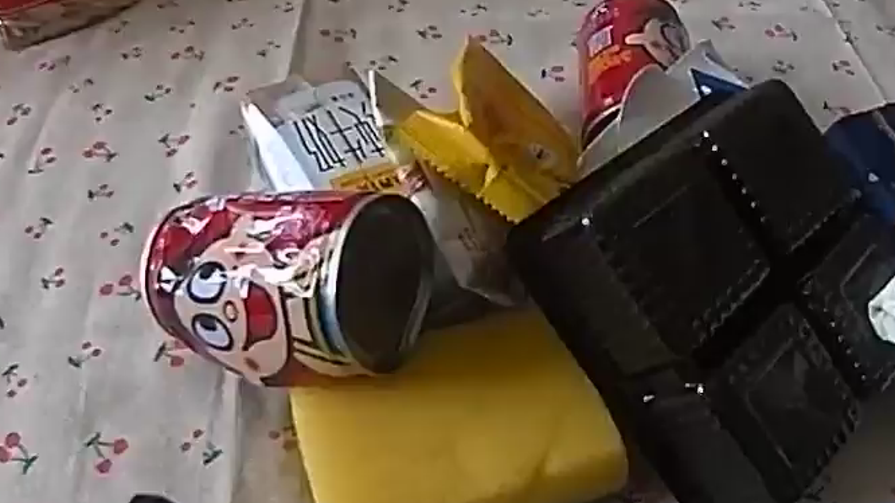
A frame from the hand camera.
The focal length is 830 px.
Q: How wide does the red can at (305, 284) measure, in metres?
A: 0.05
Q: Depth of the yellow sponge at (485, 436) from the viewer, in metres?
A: 0.22
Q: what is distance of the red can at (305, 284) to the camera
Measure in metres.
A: 0.21
